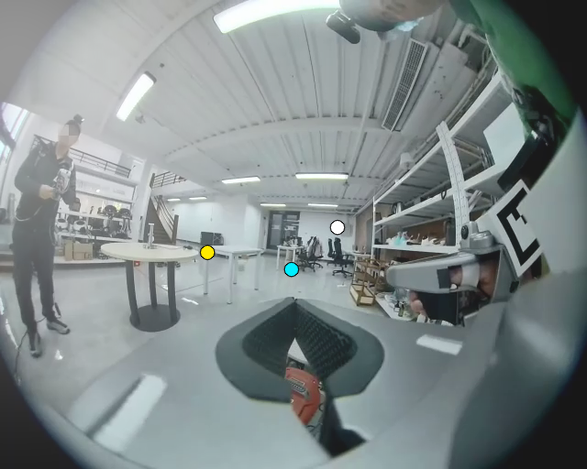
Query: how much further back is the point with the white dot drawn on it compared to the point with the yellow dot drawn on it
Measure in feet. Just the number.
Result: 10.6
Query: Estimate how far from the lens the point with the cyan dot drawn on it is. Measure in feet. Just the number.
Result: 14.5
